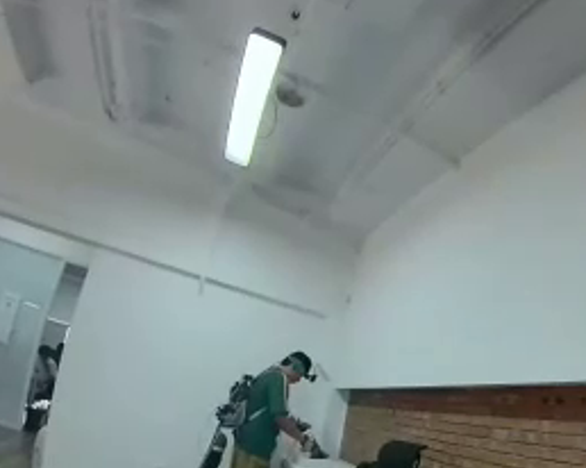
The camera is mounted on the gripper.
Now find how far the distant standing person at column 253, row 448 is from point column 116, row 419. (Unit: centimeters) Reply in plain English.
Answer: About 140 cm apart.
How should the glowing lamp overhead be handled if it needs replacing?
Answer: Turn off the power first.
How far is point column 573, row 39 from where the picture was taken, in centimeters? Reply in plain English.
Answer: I'd estimate 138 cm.
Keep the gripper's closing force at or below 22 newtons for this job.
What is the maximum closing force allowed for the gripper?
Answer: The maximum closing force is 22 newtons.
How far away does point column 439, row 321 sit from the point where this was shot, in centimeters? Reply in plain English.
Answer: Depth: 185 cm.
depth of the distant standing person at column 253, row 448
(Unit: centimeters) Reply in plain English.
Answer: 220 cm or so.
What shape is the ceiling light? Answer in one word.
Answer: Rectangular
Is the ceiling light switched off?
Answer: No, it's on.
